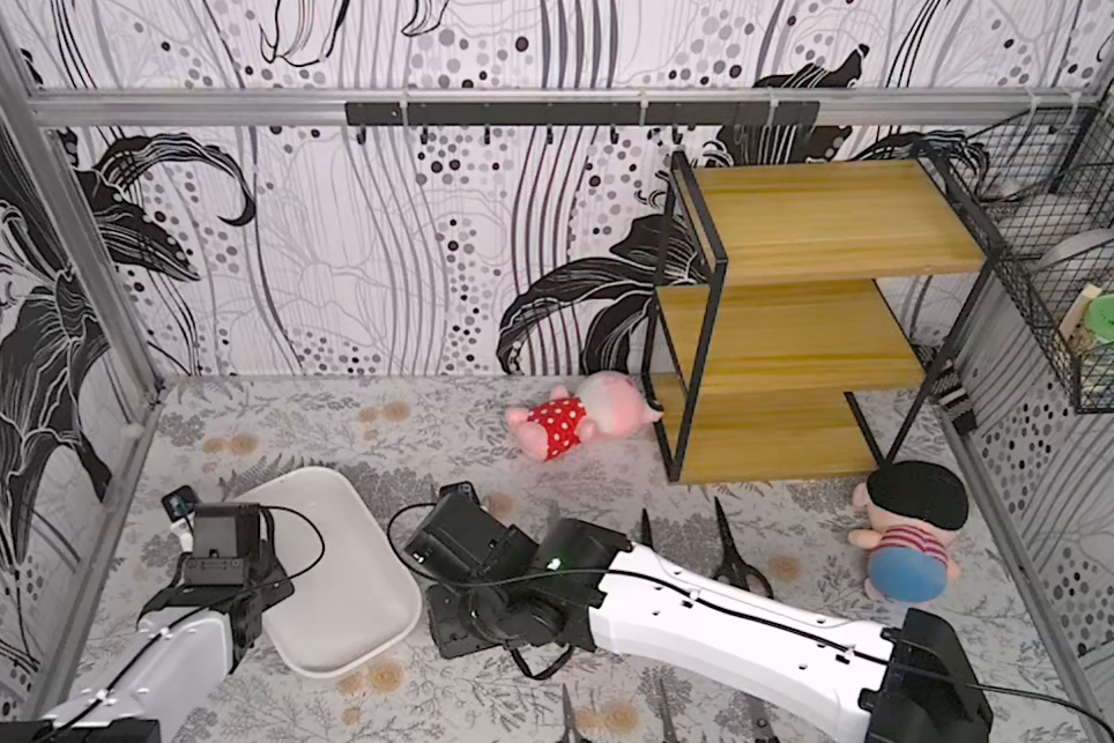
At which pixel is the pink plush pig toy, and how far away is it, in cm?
(609, 403), 111.8 cm
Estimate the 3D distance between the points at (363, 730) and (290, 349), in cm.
58.1
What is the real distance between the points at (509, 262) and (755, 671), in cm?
75.1
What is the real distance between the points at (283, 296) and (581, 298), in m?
0.413
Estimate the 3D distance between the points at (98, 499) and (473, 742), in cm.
62.7
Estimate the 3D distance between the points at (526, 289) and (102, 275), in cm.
55.8
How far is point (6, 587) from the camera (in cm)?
94.0
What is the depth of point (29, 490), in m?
0.986
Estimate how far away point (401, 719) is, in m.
0.918
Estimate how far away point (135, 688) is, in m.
0.522
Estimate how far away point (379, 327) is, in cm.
120.7
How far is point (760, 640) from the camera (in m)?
0.512
